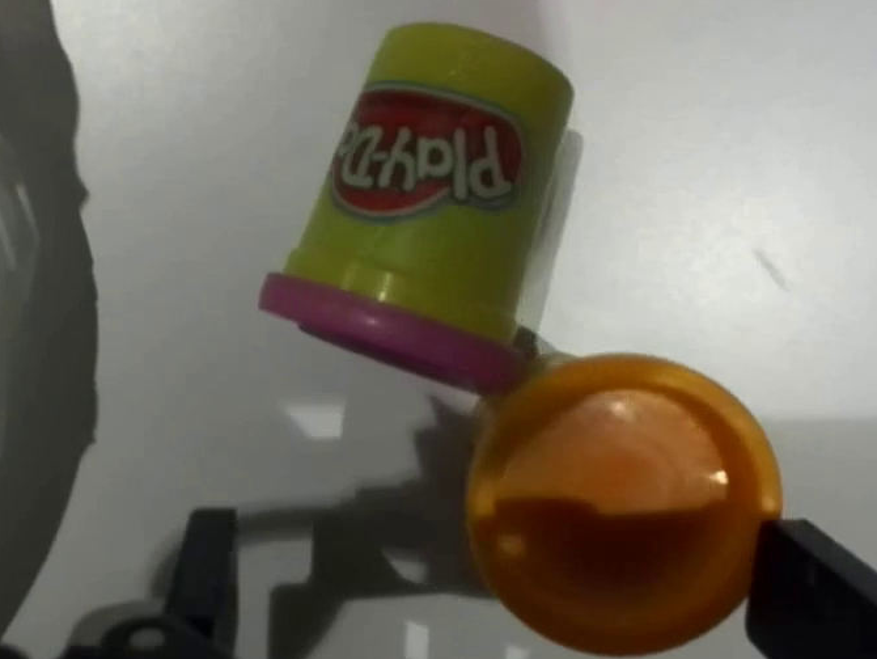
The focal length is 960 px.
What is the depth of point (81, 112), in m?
0.206
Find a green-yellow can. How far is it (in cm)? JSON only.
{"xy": [395, 284], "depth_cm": 15.9}
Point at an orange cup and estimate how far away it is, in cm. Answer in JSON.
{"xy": [622, 478], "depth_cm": 16.2}
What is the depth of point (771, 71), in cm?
19.6
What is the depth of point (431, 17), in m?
0.198
